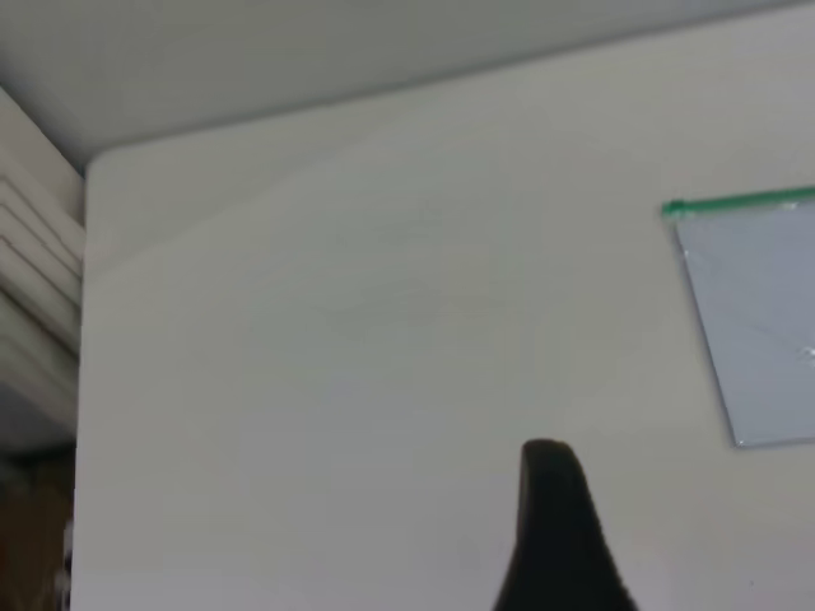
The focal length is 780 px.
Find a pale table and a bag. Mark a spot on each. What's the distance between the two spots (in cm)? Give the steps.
Pale table: at (358, 357), depth ~ 69.4 cm
Bag: at (759, 320), depth ~ 66.3 cm
Offset across the image ~ 34.2 cm
Depth offset = 69.4 - 66.3 = 3.1 cm
Total distance = sqrt(offset across the image**2 + depth offset**2) = sqrt(34.2**2 + 3.1**2) = 34.3 cm
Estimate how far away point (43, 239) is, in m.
0.756
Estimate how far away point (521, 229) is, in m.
0.731
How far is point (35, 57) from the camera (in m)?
0.745
